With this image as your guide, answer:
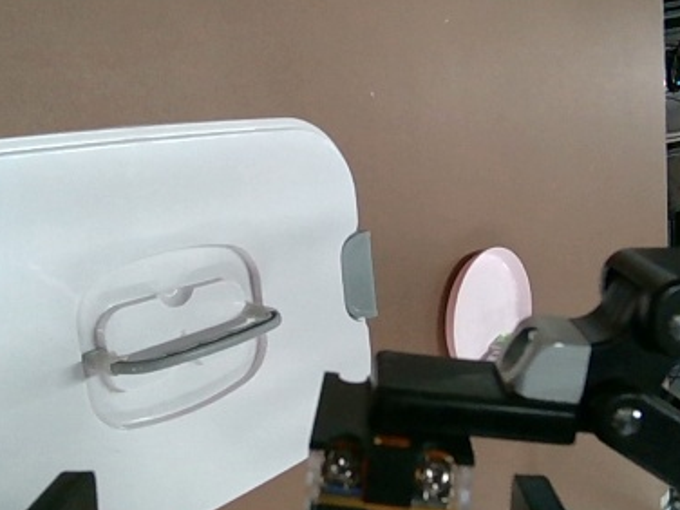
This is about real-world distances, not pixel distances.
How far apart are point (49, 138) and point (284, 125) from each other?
15.7cm

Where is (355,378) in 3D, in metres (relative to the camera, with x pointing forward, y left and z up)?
(0.523, -0.011, -0.092)

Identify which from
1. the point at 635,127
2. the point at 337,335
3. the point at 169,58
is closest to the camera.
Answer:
the point at 337,335

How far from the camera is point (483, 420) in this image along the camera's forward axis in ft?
0.60

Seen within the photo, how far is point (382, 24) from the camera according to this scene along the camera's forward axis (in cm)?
74.7

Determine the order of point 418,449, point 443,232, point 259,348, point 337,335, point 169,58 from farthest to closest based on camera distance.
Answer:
1. point 443,232
2. point 169,58
3. point 337,335
4. point 259,348
5. point 418,449

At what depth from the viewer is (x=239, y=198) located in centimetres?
43.8

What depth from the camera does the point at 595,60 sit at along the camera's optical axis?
111.0 centimetres

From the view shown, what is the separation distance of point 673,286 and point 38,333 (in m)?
0.30

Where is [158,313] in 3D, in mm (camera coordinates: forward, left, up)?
(401, 104, -33)

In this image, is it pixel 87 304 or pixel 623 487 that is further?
pixel 623 487

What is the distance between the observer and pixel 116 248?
382 millimetres

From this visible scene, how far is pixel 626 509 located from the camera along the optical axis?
4.279 feet

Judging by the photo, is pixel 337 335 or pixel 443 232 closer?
pixel 337 335

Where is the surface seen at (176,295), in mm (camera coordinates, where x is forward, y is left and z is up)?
(411, 95, -24)

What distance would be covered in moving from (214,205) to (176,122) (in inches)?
7.08

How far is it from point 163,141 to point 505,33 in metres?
0.65

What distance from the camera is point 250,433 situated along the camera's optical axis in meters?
0.46

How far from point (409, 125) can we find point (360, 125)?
3.17 inches

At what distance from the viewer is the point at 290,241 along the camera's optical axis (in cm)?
46.9

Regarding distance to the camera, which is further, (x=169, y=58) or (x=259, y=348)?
(x=169, y=58)

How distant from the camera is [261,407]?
46.1cm

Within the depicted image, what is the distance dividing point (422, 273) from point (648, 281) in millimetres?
644
